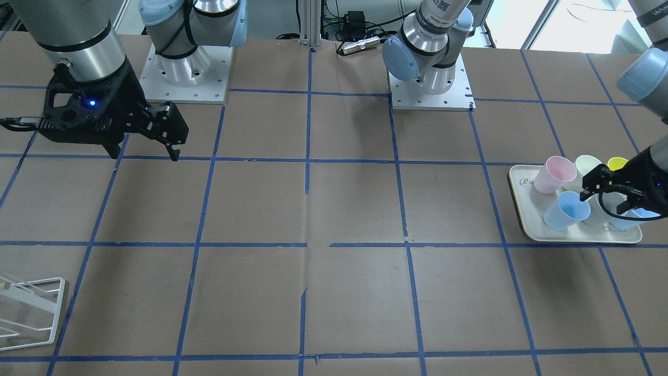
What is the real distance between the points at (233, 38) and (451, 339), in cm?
88.2
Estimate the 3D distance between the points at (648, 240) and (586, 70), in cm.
60.4
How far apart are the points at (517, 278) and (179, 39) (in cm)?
101.9
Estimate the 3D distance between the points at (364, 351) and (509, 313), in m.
0.33
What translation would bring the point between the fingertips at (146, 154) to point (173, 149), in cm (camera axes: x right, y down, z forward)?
5.1, -0.5, -2.1
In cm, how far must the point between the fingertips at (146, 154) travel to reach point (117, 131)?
17.1
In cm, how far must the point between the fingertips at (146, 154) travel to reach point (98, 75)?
18.0
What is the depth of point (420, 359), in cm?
74.2
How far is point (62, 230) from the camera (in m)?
0.84
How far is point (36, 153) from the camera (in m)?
0.94
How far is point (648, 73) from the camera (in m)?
0.56
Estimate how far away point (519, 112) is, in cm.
109.2
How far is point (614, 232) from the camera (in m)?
0.90
